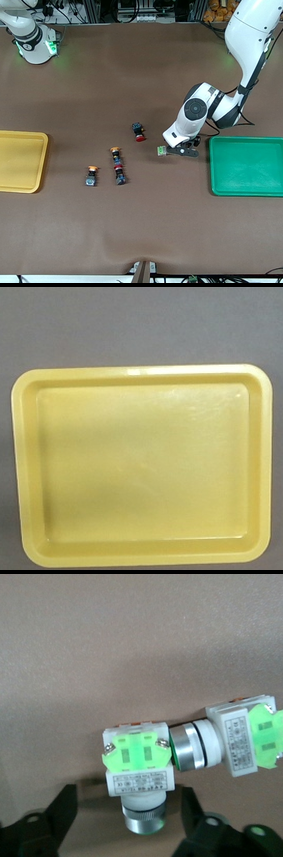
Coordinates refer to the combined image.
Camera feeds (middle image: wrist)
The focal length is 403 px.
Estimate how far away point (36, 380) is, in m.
0.51
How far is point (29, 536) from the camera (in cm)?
53.5
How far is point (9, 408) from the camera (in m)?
0.54
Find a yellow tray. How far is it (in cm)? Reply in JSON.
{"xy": [28, 469], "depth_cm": 52.5}
